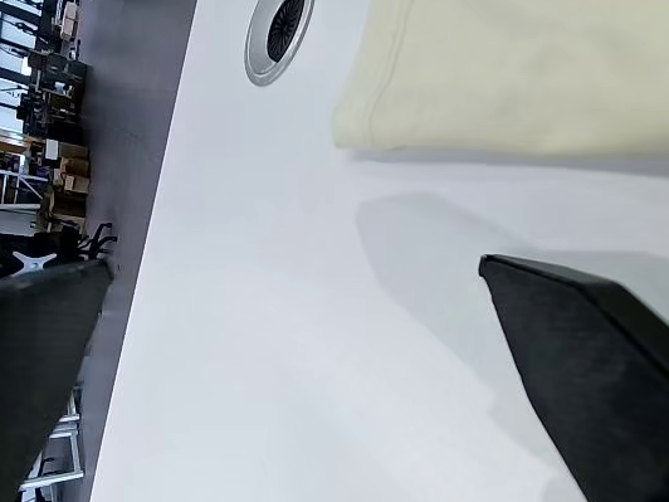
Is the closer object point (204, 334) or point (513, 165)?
point (513, 165)

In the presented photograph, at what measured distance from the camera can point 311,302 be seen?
0.634 ft

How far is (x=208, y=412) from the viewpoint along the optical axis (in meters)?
0.257

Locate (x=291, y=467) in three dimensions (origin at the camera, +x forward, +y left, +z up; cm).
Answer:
(18.6, 2.2, -10.8)

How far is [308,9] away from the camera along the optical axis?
232mm

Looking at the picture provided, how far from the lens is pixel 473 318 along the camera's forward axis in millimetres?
128

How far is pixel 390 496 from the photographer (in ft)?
0.467

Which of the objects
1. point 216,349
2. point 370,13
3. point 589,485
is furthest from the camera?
point 216,349

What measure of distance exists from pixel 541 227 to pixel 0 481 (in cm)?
13.8

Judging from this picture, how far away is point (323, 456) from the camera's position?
17.0 centimetres

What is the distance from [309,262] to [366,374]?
0.066 metres

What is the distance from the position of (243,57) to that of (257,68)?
1.18 inches

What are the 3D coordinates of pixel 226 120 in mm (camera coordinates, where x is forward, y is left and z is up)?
(297, 84, 101)

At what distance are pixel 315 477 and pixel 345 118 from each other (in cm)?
16.8

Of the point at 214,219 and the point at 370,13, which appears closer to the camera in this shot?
the point at 370,13

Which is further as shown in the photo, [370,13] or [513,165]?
[370,13]

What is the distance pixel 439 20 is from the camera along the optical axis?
0.484ft

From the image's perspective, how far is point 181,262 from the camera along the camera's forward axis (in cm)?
32.9

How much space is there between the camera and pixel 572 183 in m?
0.113

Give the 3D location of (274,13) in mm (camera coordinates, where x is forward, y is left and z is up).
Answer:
(262, 40, 160)

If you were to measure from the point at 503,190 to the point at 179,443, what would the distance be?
28.6 centimetres

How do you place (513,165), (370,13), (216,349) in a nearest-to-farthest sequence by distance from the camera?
(513,165) → (370,13) → (216,349)
